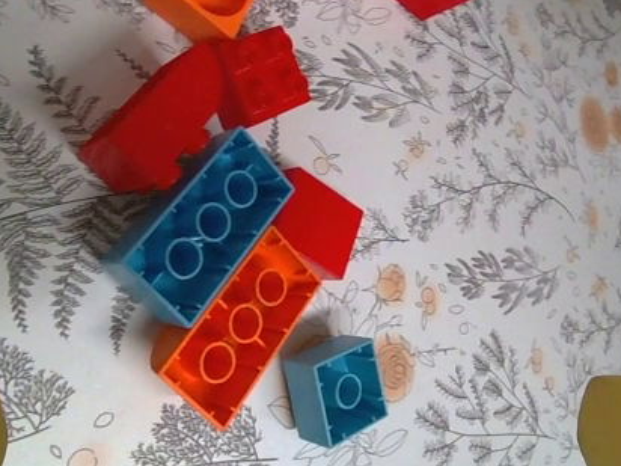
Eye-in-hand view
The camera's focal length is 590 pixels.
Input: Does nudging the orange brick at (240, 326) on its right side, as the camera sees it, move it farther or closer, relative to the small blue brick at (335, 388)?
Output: Farther
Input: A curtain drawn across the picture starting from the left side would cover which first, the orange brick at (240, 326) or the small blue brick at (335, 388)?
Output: The orange brick
